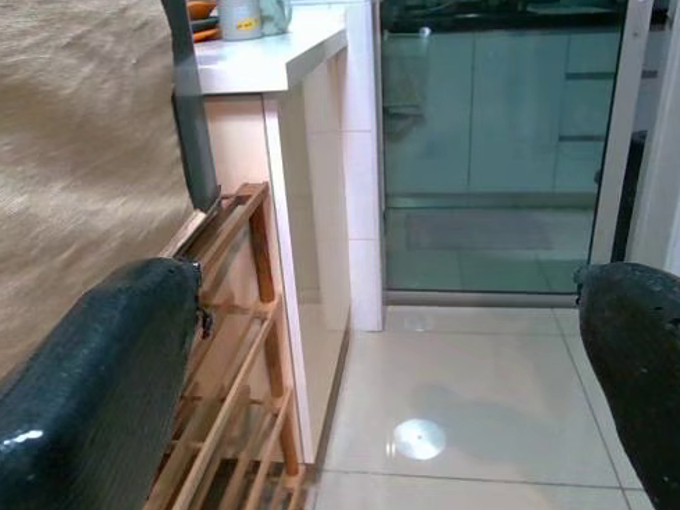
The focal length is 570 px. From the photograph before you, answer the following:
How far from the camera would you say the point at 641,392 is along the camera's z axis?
8.0 centimetres

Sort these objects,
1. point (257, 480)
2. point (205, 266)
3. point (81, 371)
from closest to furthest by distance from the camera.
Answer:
1. point (81, 371)
2. point (205, 266)
3. point (257, 480)

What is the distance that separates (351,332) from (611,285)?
1.245 metres

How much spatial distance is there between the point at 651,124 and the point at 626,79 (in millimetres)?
109

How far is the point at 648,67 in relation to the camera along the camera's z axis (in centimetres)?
108.2

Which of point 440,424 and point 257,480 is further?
point 440,424

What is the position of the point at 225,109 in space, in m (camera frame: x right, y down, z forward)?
(-0.149, -0.190, 0.721)

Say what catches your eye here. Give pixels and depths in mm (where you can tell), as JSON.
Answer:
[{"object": "white counter", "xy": [280, 56]}, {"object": "mug", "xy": [244, 15], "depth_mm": 942}]

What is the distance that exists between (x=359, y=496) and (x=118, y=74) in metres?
0.799

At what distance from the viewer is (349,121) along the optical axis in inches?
43.98

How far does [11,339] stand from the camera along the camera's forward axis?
32.1 centimetres

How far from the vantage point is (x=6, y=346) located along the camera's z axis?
1.045ft

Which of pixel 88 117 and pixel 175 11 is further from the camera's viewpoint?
pixel 175 11

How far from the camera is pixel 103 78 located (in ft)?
1.287

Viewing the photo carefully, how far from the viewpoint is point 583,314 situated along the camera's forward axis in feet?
0.328

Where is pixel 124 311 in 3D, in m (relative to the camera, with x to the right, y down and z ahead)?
(-0.028, 0.007, 0.074)

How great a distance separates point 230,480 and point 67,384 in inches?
29.33

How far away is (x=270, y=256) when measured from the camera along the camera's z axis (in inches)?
31.58
